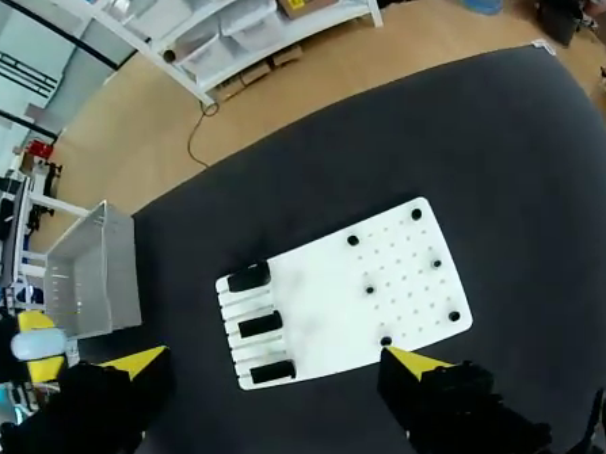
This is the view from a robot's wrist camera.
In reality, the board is 158 millimetres wide.
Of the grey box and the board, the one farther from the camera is the grey box.
